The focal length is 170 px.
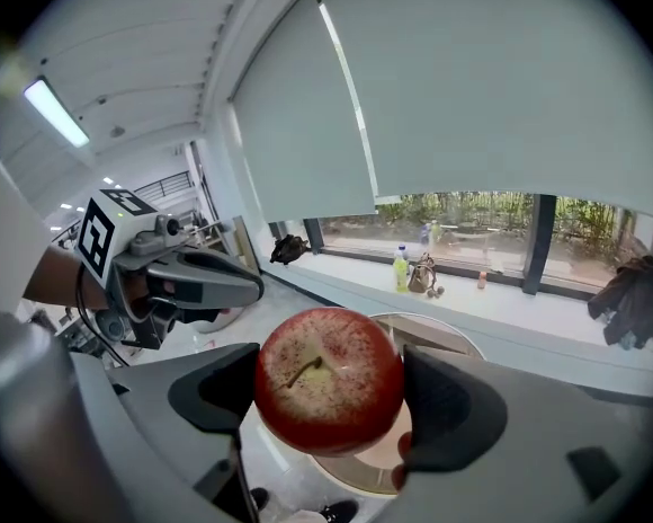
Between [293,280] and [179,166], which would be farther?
[179,166]

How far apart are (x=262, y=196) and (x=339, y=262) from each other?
1.47 metres

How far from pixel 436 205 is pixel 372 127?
2.080 ft

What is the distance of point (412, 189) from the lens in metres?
0.85

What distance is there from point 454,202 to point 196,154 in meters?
8.97

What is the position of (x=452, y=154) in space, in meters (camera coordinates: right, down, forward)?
(0.604, -0.514, 0.629)

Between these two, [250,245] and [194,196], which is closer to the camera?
[250,245]

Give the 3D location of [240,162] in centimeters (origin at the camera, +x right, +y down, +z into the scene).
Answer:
(-123.2, -141.1, 208.6)

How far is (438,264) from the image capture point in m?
1.02

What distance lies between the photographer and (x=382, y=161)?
0.90 meters

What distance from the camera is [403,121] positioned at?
70.3 centimetres

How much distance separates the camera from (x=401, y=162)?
0.83 metres

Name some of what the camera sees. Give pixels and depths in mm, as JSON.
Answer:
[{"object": "red apple", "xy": [328, 381], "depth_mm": 57}]

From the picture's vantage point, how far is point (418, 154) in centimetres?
74.5

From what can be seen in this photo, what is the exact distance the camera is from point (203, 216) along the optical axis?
21.760 feet

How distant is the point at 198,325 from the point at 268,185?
1934 mm

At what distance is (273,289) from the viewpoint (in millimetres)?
2417

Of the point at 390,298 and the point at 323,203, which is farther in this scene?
the point at 323,203
